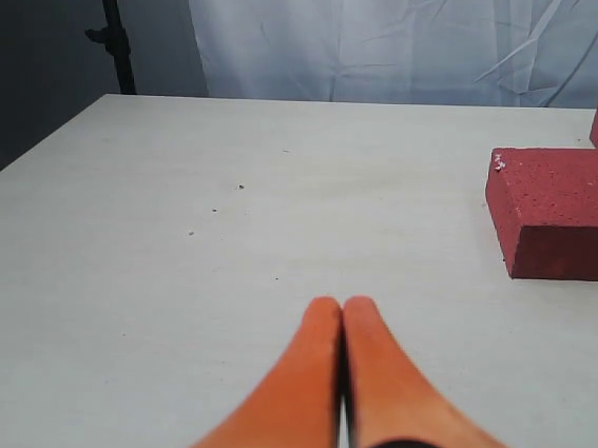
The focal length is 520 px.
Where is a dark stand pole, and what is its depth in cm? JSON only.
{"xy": [111, 36], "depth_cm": 71.6}
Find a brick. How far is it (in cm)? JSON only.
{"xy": [580, 213], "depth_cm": 37.1}
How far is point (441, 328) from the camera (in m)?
0.348
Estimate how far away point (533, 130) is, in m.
0.599
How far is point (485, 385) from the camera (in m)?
0.311
